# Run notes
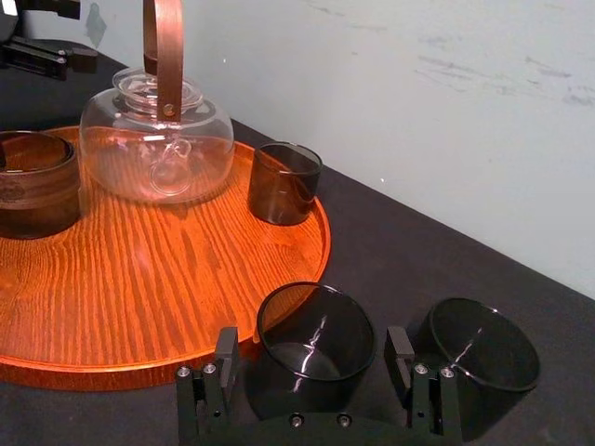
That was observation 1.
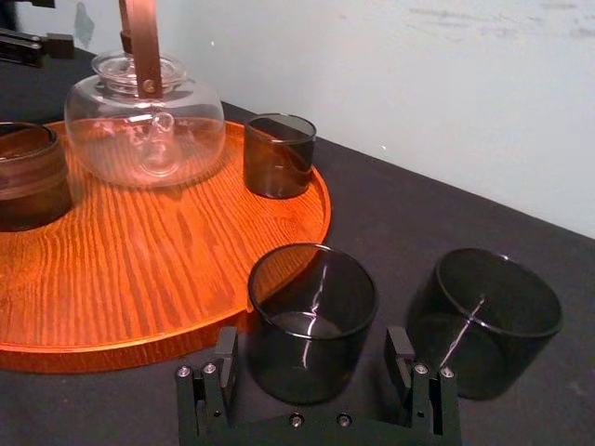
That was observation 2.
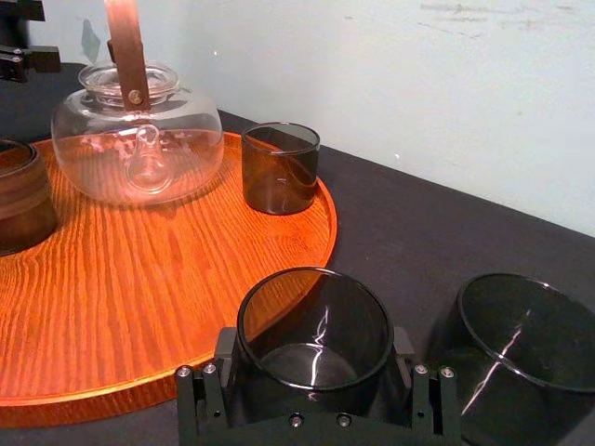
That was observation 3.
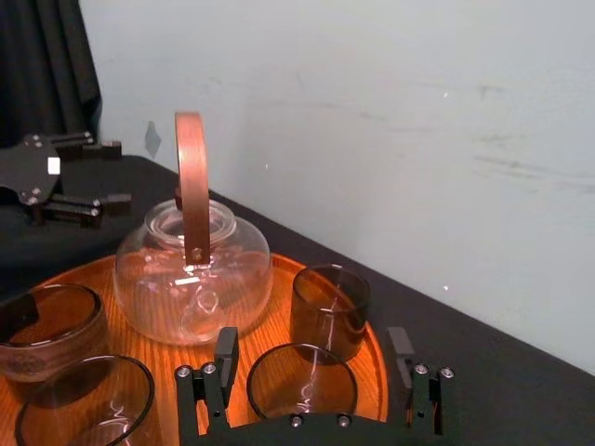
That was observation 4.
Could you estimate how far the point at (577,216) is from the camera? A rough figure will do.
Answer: 30 centimeters
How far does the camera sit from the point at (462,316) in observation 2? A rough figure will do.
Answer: 18 centimeters
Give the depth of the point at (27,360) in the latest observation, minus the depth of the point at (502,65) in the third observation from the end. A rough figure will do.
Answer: -12 centimeters
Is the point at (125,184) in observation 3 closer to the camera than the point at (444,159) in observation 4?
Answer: Yes
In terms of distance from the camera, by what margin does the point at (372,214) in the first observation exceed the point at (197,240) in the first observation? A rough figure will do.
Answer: 10 centimeters
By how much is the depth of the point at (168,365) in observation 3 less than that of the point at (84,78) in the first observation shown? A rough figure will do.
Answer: 39 centimeters
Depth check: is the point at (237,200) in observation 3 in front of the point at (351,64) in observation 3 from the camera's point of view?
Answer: Yes
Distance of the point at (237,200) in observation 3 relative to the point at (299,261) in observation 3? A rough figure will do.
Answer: 10 centimeters
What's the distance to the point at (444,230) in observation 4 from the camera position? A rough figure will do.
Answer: 39 centimeters
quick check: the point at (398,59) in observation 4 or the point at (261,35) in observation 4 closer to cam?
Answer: The point at (398,59) in observation 4
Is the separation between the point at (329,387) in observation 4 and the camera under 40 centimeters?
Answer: Yes
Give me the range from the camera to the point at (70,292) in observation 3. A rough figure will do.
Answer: 23 centimeters
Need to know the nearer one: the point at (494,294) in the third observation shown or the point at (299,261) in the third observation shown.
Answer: The point at (494,294) in the third observation shown
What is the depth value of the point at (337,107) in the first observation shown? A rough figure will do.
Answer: 47 centimeters
